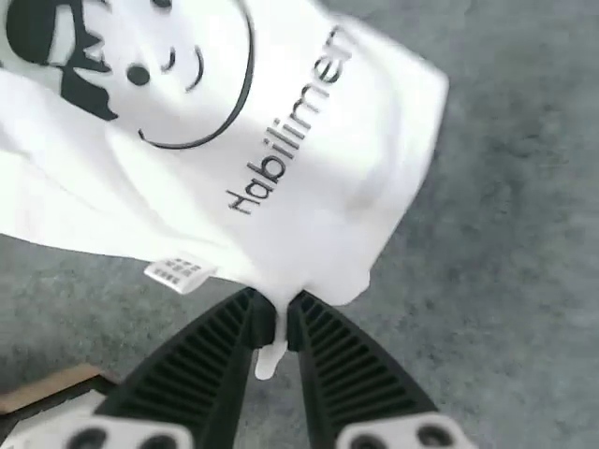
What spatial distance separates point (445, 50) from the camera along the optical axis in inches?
9.00

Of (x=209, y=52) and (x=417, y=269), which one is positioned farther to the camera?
(x=417, y=269)

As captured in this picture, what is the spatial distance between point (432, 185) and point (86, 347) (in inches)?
8.56

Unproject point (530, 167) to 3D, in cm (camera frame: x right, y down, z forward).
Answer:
(13.0, -3.3, 24.8)

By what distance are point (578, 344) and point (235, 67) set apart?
10.89 inches

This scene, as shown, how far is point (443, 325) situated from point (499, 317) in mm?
37

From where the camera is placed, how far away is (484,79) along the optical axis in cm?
23.4

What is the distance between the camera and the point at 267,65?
189 millimetres

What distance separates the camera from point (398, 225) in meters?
0.246

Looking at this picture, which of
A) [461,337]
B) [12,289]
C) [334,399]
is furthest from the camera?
[461,337]

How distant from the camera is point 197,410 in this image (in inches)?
3.29

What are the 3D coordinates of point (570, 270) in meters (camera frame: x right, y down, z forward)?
(0.165, 0.029, 0.268)

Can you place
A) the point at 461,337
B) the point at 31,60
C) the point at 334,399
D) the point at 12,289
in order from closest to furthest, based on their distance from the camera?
the point at 334,399 < the point at 31,60 < the point at 12,289 < the point at 461,337

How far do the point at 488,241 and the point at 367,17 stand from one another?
146 millimetres

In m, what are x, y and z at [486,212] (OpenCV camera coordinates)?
(0.105, -0.007, 0.251)

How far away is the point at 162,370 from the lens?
0.090 meters

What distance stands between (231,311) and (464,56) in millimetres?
194

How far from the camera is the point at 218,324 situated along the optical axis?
0.109 metres

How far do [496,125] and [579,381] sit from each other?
7.40 inches

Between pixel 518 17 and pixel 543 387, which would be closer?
pixel 518 17

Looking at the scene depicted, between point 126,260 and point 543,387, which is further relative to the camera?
point 543,387

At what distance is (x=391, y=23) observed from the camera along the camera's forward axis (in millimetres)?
222

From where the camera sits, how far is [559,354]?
11.08 inches
